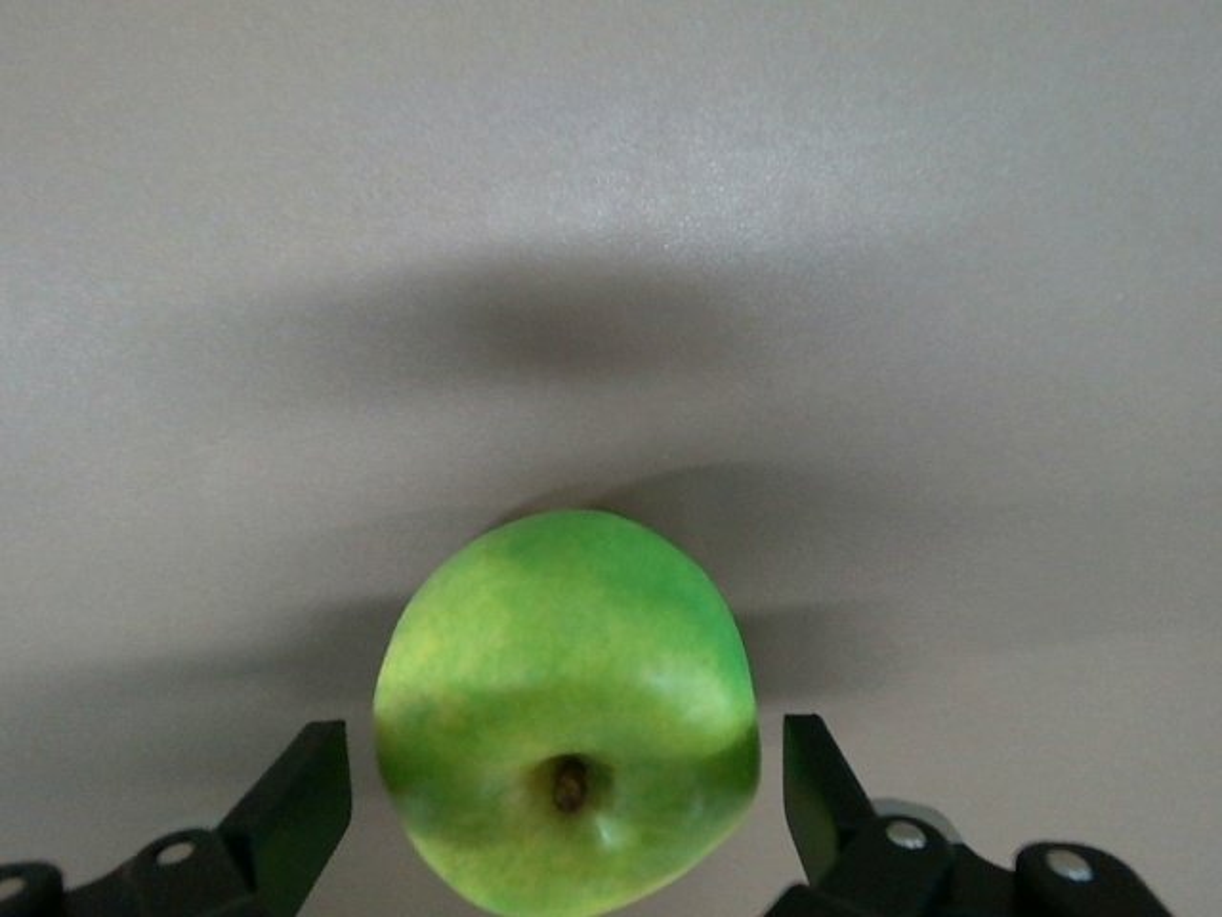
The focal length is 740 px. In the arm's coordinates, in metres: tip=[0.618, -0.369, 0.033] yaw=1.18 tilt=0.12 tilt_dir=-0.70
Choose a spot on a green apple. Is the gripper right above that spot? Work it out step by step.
Green apple: at (566, 725)
Where the gripper would land: (567, 730)
Gap right in the picture: about 0.004 m
Gap up in the picture: about 0.022 m
Picture right, in the arm's axes = (cos(yaw), sin(yaw)) = (cos(1.18), sin(1.18)) = (0.381, 0.925)
Picture up, in the arm's axes = (-sin(yaw), cos(yaw)) = (-0.925, 0.381)
Move = gap right * picture right + gap up * picture up = 0.004 * (0.381, 0.925) + 0.022 * (-0.925, 0.381) = (-0.019, 0.012) m
Target = tip + move = (0.618, -0.369) + (-0.019, 0.012) = (0.599, -0.357) m
Distance to move = sqrt((-0.019)^2 + 0.012^2) = 0.022 m
Lined up (within 0.02 m)? 0.022 >= 0.02, so no
